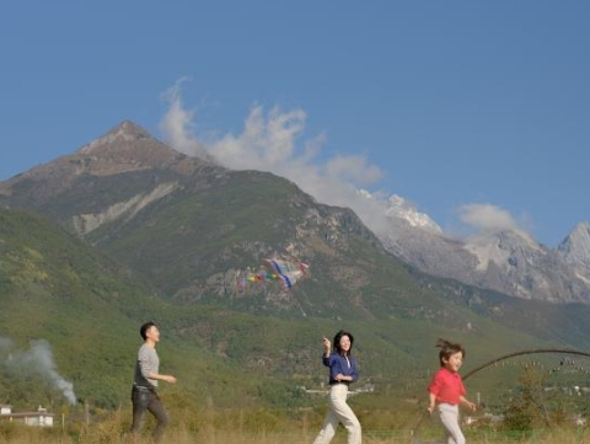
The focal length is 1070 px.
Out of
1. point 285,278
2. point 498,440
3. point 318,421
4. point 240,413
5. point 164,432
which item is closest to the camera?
point 240,413

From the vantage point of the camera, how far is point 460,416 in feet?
48.7

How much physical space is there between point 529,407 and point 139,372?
43190 millimetres

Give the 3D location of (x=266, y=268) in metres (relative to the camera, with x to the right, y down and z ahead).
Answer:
(-1.22, 1.98, 45.40)

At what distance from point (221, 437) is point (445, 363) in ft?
9.55

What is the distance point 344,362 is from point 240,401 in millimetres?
1737

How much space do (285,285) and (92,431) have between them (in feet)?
83.1

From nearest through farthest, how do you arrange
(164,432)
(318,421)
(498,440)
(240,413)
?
(240,413)
(164,432)
(498,440)
(318,421)

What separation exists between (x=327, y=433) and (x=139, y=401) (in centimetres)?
272

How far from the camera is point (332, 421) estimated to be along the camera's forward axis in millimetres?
13963

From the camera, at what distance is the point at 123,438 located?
38.4 ft

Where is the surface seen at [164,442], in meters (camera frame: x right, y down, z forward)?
(-1.52, 2.55, 12.41)

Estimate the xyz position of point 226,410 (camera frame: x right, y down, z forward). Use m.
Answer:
(-1.01, 2.78, 15.83)

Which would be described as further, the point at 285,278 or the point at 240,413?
the point at 285,278

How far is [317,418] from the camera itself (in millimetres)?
55809

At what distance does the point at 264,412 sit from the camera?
52.2 meters

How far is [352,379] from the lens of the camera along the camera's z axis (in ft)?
46.8

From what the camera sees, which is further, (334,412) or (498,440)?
(498,440)

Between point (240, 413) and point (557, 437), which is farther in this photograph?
point (557, 437)

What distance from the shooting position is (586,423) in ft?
114

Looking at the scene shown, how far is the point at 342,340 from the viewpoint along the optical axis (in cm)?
1435

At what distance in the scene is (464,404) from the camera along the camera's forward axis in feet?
42.9

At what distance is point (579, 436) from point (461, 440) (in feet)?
13.3
